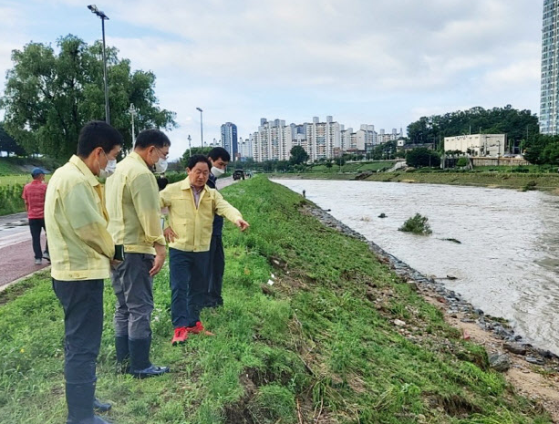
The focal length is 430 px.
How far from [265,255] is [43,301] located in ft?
15.6

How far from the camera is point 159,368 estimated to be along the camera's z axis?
3.66 m

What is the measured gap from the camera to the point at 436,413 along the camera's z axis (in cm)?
466

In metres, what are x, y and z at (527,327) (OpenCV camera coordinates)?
(5.44, 2.54, 9.51)

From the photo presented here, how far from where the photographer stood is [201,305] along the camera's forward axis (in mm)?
4899

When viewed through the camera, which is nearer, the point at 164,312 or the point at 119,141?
the point at 119,141

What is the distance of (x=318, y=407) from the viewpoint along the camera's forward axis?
12.9 feet

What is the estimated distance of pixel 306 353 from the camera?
16.4ft

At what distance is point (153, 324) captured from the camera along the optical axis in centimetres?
465

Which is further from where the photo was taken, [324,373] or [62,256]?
[324,373]

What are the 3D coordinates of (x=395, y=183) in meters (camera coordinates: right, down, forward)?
(21.10, -5.14, 78.66)

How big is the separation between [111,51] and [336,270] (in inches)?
1215

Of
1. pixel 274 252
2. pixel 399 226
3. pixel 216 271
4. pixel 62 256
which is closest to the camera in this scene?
pixel 62 256

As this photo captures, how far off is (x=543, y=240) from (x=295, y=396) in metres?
20.5

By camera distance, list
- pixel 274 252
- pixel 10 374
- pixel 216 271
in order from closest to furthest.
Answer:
pixel 10 374 → pixel 216 271 → pixel 274 252

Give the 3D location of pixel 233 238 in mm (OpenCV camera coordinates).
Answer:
(-1041, 605, 9893)

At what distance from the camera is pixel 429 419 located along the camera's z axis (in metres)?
4.47

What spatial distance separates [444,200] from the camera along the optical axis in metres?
43.1

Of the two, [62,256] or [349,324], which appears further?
[349,324]

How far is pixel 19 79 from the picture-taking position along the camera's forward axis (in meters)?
30.3

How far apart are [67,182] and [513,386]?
21.5 ft

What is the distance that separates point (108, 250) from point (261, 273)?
486 centimetres

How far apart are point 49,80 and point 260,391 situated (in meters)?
34.1
